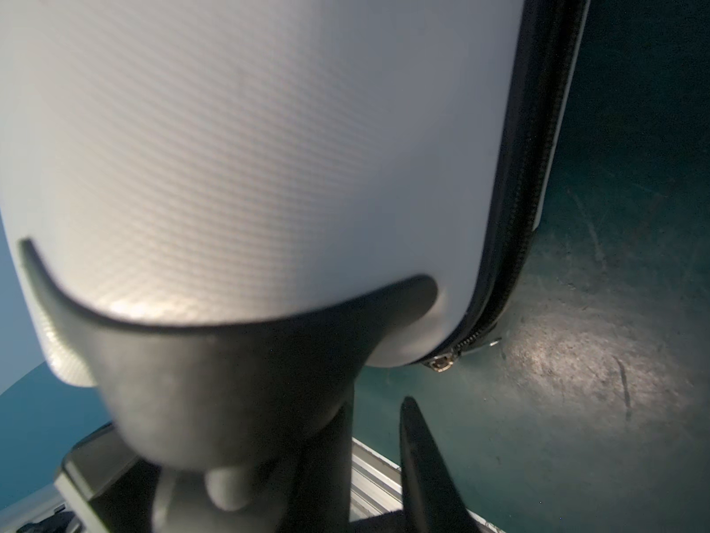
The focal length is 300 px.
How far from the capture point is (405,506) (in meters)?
0.086

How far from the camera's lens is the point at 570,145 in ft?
0.542

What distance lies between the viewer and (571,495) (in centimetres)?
20.8

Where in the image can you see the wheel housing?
(218, 392)

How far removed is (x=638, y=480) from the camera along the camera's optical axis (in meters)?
0.180

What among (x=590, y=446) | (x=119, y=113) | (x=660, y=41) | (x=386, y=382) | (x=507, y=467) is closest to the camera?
(x=119, y=113)

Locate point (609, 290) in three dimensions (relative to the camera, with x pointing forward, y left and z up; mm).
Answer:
(169, -150, -13)

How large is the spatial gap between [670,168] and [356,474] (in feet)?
1.223

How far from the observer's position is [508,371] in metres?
0.218

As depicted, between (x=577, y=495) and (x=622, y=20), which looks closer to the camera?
(x=622, y=20)

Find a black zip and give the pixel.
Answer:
(518, 208)

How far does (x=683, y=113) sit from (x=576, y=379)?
0.150 metres

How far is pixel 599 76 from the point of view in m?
0.151

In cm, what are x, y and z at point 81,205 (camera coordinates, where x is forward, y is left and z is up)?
(5.0, 4.4, 0.9)

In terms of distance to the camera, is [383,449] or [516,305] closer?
[516,305]

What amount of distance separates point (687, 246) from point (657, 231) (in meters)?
0.013

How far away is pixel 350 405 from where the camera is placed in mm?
92

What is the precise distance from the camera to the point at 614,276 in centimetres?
16.6

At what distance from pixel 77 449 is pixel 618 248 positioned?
27.5cm
